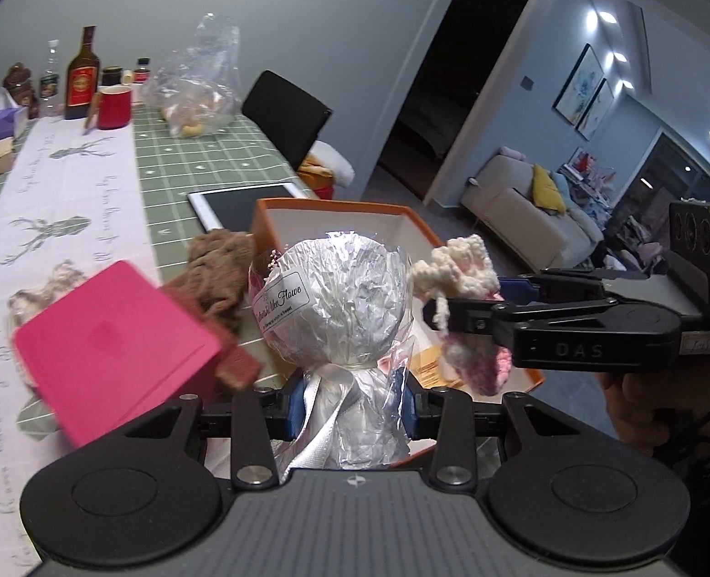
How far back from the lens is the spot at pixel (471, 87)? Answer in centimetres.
245.2
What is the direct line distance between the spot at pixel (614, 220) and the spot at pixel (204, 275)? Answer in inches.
187.2
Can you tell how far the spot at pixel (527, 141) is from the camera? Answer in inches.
95.2
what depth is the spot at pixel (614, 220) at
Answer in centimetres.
340.9
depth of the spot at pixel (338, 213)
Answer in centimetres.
39.2
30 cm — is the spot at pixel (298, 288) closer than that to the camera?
yes
